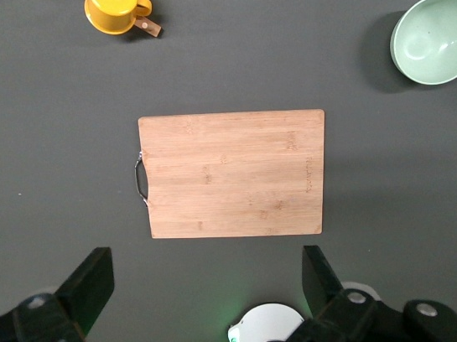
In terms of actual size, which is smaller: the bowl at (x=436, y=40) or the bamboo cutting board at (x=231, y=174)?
The bowl.
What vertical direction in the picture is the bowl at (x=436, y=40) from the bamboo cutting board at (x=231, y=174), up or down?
Up.
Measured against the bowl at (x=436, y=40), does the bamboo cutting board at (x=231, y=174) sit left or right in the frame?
Left.
